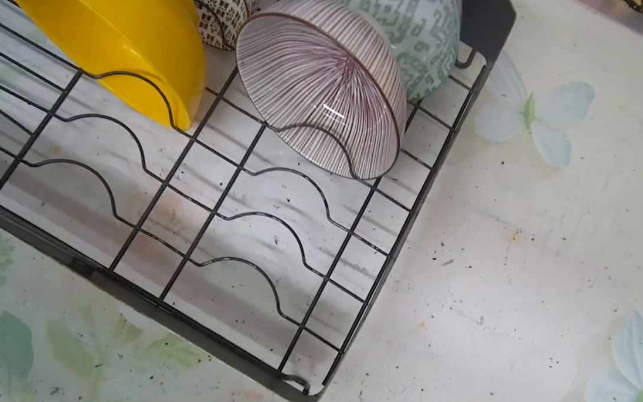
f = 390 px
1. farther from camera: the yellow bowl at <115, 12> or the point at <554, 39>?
The point at <554, 39>
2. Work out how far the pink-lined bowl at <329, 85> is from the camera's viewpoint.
30.0 cm
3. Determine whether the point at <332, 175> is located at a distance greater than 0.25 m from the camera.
Yes
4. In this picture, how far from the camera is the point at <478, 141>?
32.7 cm
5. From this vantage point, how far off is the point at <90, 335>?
29.0 cm
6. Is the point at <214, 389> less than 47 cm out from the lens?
Yes
